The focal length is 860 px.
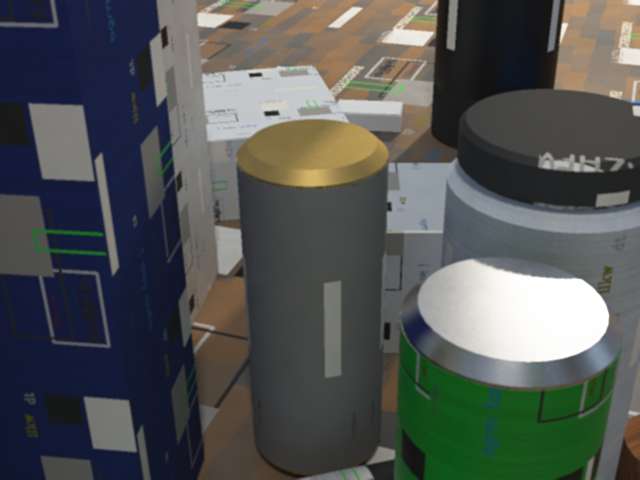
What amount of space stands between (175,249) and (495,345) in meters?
0.136

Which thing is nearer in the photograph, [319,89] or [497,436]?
[497,436]

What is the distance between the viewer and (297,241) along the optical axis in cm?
28.6

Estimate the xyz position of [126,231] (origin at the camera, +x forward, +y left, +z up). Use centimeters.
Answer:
(24.5, 5.5, 0.2)

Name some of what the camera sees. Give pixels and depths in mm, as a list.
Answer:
- block [373,114]: 650 mm

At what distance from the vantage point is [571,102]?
0.281 m

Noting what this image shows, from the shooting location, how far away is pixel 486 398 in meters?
0.190

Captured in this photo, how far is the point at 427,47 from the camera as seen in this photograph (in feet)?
2.778

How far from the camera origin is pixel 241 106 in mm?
554

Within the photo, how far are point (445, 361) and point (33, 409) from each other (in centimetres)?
13.7

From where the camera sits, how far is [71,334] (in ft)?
0.805

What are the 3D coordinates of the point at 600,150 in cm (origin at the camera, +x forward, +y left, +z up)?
(24.6, -8.1, 2.6)

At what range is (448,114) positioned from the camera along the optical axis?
0.620 metres

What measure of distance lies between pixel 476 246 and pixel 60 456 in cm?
14.6

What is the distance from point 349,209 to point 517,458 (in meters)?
0.111

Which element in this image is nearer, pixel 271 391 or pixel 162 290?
pixel 162 290

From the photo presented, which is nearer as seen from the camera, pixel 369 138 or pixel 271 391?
pixel 369 138

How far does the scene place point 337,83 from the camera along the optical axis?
0.756 m
